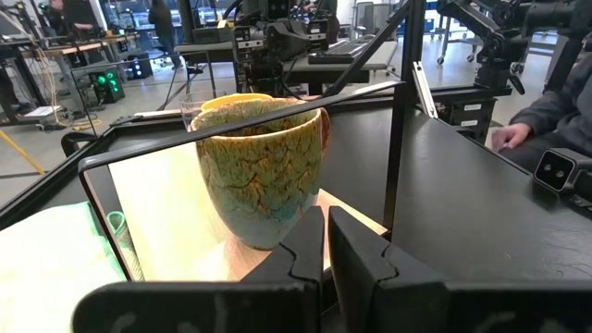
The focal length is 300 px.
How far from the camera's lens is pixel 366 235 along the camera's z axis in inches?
3.08

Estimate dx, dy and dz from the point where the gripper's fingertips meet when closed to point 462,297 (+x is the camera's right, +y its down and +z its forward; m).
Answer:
(0.009, -0.004, -0.075)

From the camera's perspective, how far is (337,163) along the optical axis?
1.645 feet

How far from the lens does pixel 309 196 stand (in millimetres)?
242

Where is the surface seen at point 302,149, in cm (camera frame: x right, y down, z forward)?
(0.3, -1.4, 21.3)

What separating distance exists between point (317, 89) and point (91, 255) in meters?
0.851

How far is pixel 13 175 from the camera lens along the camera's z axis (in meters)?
2.430

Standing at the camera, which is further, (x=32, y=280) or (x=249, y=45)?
(x=249, y=45)

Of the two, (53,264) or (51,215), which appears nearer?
(53,264)

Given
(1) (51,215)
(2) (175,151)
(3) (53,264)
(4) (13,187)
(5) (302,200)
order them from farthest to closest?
(4) (13,187), (2) (175,151), (1) (51,215), (3) (53,264), (5) (302,200)

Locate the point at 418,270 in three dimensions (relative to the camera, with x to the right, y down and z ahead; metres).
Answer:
(0.024, 0.021, 0.061)

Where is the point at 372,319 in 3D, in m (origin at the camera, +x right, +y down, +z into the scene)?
(0.015, 0.031, 0.062)

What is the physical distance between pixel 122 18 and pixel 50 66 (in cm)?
107.4

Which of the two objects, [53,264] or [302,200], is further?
[53,264]

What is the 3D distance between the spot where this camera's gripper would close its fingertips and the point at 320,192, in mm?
230

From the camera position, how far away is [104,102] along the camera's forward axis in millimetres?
3917

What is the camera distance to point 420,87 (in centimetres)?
71.3

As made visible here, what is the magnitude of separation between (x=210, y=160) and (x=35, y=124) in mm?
4722

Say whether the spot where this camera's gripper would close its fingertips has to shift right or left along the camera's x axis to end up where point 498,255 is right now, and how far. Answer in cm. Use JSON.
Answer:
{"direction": "right", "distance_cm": 19.2}

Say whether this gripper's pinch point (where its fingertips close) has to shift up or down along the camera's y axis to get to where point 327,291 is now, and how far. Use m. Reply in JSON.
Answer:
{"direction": "down", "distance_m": 0.094}

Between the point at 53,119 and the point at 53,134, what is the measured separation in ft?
1.117

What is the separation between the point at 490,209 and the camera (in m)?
0.365

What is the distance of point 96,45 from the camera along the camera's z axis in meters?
3.683

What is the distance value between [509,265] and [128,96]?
463.7cm

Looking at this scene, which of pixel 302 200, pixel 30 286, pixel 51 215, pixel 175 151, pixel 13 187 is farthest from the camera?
pixel 13 187

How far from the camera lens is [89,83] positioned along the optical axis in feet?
12.598

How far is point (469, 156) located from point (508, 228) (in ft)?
0.606
